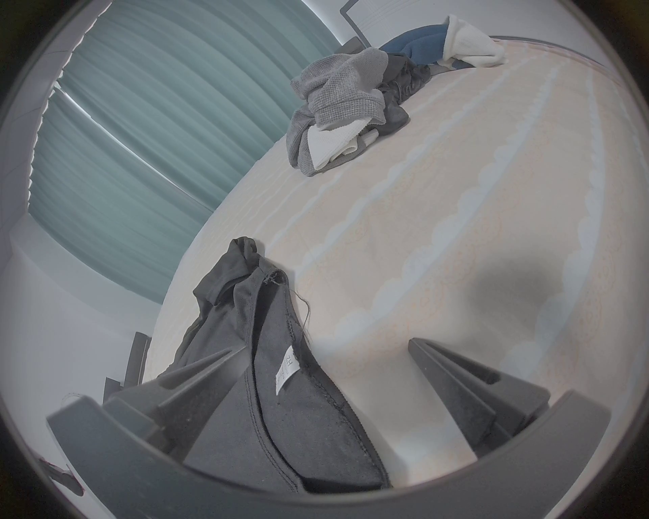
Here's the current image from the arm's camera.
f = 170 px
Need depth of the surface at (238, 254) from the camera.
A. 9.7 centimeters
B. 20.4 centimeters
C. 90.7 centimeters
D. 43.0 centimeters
B
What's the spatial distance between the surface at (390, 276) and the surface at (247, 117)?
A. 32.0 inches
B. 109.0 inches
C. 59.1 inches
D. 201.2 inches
C
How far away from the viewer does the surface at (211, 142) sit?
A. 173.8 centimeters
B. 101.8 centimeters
B
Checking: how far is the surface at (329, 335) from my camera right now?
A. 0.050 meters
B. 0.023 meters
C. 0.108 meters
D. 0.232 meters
C
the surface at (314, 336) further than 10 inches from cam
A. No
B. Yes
A
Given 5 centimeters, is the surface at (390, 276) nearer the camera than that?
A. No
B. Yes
A
